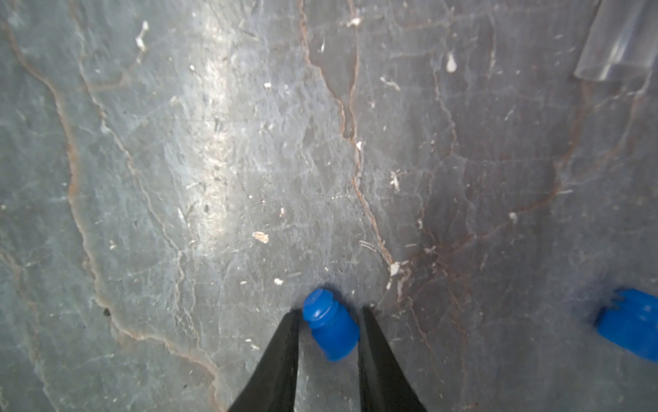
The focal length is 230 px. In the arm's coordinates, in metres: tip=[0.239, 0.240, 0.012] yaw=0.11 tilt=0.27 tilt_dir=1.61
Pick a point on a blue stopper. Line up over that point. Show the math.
Blue stopper: at (331, 325)
Spot straight below the gripper: (325, 331)
Error right in the image ≈ 0.003 m
Error up in the image ≈ 0.008 m
Image right, in the arm's axes = (cos(yaw), sin(yaw)) = (cos(0.11), sin(0.11)) = (0.994, 0.110)
Image up, in the arm's axes = (-sin(yaw), cos(yaw)) = (-0.110, 0.994)
Move = error right × image right + error up × image up = 0.003 × (0.994, 0.110) + 0.008 × (-0.110, 0.994) = (0.002, 0.008) m
Goal = tip + move = (0.239, 0.240) + (0.002, 0.008) = (0.241, 0.248) m
Distance to move = √(0.002² + 0.008²) = 0.008 m
Lined up before the move (within 0.02 m)? 0.008 < 0.02, so yes
